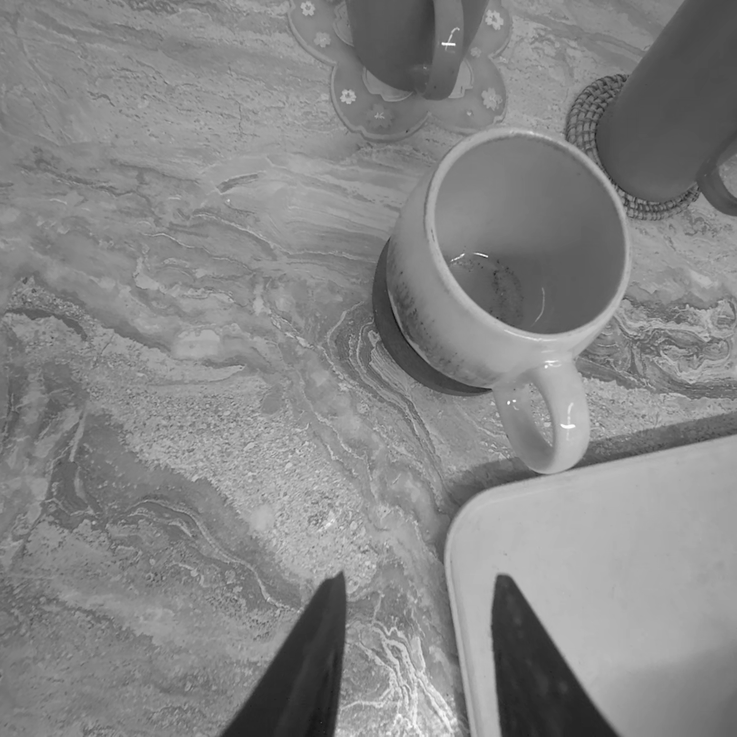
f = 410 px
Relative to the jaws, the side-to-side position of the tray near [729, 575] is 18.5 centimeters to the right.
